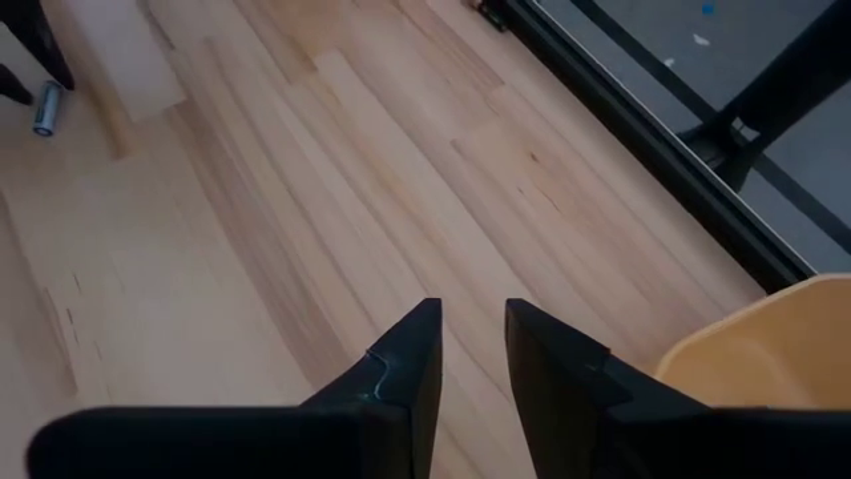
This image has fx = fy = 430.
Point the gripper at the silvery battery located at column 51, row 91: going by the camera picture, up or down? Answer in a sentence.
Answer: Aiming the end effector at the silvery battery located at column 51, row 91 requires, in the camera image, a move up.
What's the forward offset of the silvery battery located at column 51, row 91 from the fingertips along the tool axis? Answer in a sentence.
Answer: Projected onto the approach axis, the distance from the fingertips to the silvery battery located at column 51, row 91 comes to 23.8 cm.
Relative to the TCP, is the silvery battery located at column 51, row 91 off to the right? Yes or no?
Answer: No
